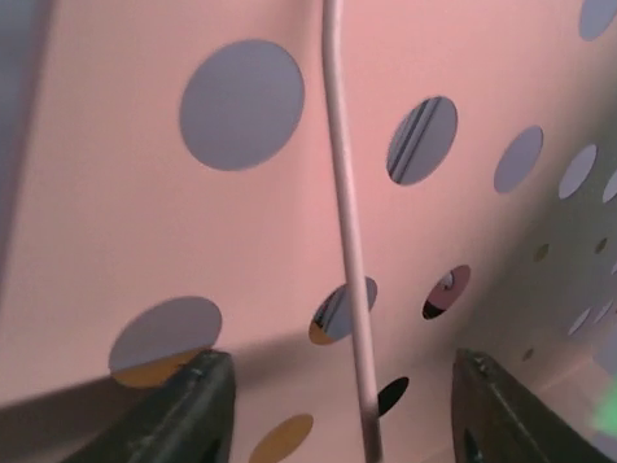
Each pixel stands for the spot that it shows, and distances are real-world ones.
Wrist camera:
Operator: Calculate the distance from the point at (305, 73) to the point at (515, 296).
Robot: 14.6 cm
Operator: Is the point at (405, 323) out past 10 cm from the camera?
Robot: yes
Operator: The point at (559, 262) or the point at (305, 73): which one is nearer the camera?
Robot: the point at (305, 73)
Operator: What's nearer the camera in this picture, the point at (31, 389) or the point at (538, 367)?
Robot: the point at (31, 389)
